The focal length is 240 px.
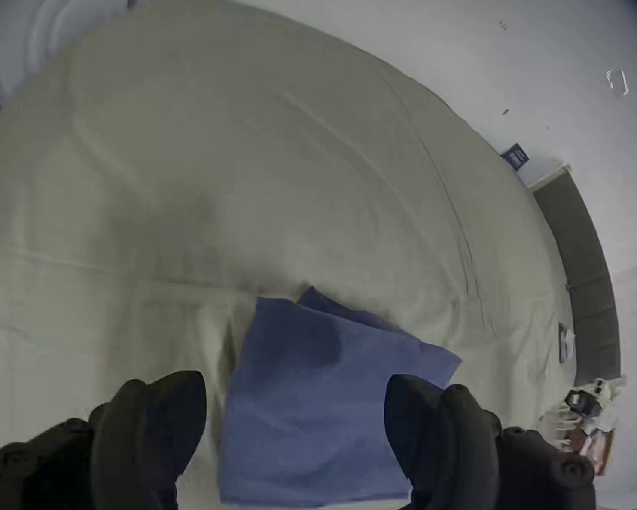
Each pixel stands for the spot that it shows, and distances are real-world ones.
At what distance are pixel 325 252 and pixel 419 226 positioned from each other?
0.168 metres

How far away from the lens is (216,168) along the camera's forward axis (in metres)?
0.230

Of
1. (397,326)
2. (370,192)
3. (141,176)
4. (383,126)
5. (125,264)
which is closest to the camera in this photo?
(125,264)

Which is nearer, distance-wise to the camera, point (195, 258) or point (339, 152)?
point (195, 258)

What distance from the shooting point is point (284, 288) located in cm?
21.8

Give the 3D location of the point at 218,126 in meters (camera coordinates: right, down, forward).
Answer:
(-0.115, -0.156, 0.250)

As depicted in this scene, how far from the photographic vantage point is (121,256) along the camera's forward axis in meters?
0.162

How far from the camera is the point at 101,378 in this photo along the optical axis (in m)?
0.119

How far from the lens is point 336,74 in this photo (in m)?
0.441

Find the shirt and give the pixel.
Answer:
(313,404)

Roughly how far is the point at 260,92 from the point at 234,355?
0.348 m

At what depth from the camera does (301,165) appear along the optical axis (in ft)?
0.916

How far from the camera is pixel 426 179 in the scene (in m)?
0.405

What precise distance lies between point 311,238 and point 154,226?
152 millimetres

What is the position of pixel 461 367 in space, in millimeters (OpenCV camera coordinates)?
(208, 154, 286)

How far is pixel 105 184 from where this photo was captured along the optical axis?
0.557ft

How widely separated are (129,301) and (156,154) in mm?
155

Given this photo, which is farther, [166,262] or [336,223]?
[336,223]
